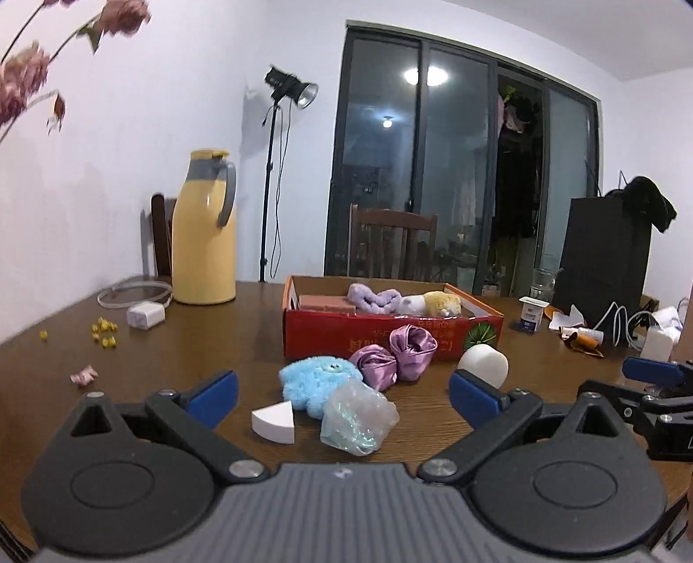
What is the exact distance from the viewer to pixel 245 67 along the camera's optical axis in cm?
166.3

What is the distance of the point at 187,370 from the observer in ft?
1.20

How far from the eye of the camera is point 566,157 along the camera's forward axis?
2207 millimetres

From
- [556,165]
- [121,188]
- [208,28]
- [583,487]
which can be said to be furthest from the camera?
[556,165]

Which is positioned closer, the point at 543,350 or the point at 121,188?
the point at 543,350

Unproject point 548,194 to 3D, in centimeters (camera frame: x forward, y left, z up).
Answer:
(225.0, -162.7, 71.6)

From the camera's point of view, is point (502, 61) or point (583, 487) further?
point (502, 61)

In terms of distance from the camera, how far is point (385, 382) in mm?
362

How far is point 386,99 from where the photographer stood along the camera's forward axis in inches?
82.14

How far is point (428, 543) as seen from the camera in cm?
3.7

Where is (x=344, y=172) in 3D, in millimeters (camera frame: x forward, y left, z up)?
(2178, 16, 744)

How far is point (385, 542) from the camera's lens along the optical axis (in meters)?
0.04

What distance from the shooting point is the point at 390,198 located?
2.25 m

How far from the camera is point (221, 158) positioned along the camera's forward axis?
1.930ft

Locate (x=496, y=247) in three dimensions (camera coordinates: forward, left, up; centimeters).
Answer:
(260.6, -127.0, 29.6)

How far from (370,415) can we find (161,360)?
0.954ft

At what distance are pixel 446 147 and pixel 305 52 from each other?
1.21m

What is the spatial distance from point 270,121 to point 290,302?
1.78 m

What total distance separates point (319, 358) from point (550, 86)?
3006 millimetres

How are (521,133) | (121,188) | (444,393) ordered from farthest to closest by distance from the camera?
(521,133), (121,188), (444,393)

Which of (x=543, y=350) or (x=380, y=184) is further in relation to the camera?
(x=380, y=184)

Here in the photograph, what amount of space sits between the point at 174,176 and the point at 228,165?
64.2 cm

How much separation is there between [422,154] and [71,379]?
228.9cm
